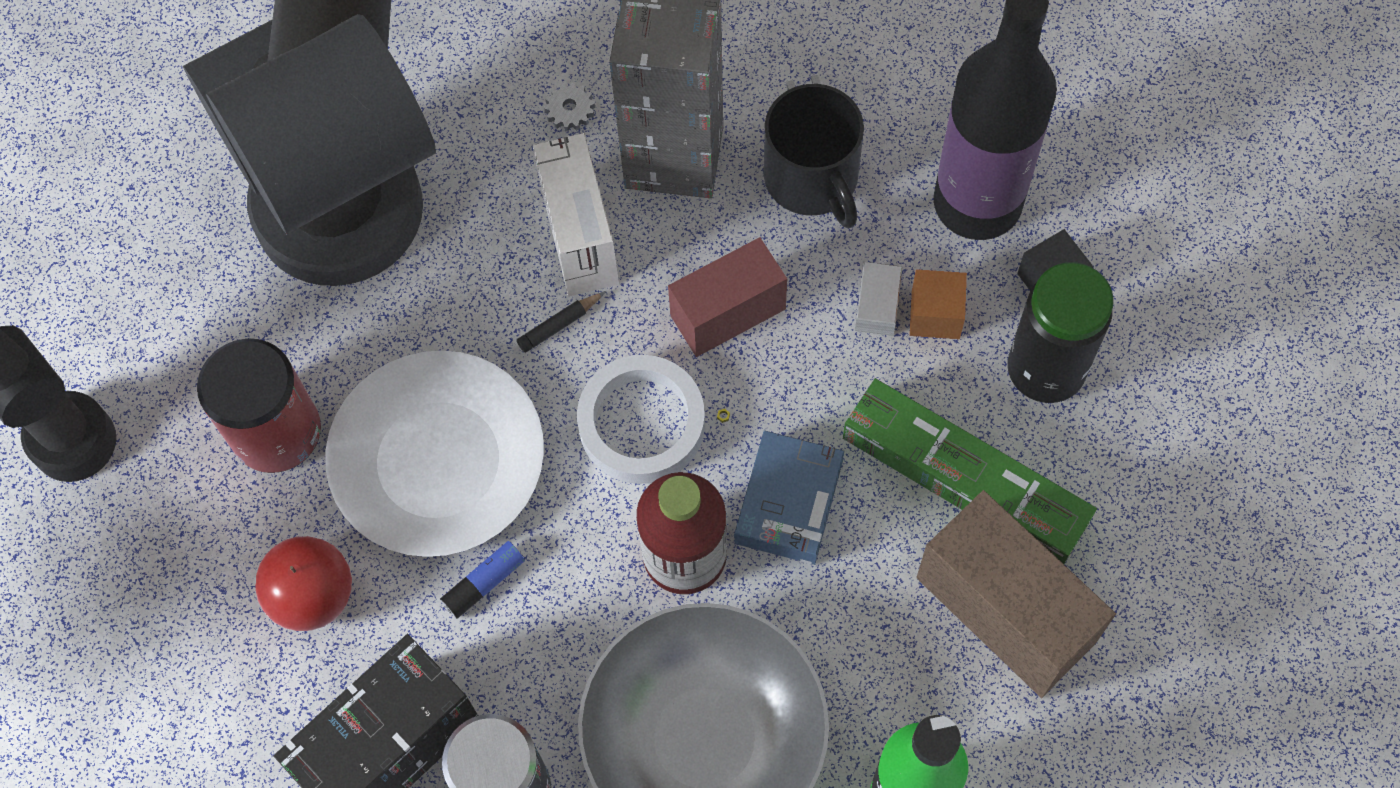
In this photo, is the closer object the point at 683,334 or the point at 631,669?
the point at 631,669

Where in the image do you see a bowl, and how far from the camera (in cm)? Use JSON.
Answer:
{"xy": [703, 705], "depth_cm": 147.3}

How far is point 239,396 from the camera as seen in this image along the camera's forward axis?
1460 millimetres

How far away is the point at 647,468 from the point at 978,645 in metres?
0.292

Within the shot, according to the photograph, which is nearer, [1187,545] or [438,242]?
[1187,545]

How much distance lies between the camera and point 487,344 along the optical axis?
1.592 metres

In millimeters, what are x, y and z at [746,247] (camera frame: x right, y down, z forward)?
(37, -118, 1553)

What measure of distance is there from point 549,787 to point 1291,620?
58.5 centimetres

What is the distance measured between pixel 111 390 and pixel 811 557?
591 mm

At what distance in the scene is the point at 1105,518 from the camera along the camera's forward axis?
1526mm

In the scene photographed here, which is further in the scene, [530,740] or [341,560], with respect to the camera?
[341,560]

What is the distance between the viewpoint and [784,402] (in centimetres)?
156.8

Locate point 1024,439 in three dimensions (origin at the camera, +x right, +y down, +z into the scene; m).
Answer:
(0.261, 0.037, 1.552)

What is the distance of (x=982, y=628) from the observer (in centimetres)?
146.5

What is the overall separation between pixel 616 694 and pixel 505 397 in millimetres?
263

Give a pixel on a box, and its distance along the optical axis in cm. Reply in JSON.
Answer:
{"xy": [1013, 593], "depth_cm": 141.1}

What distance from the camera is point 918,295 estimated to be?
1555 mm

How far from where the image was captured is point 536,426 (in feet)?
5.052

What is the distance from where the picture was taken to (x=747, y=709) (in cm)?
147.1
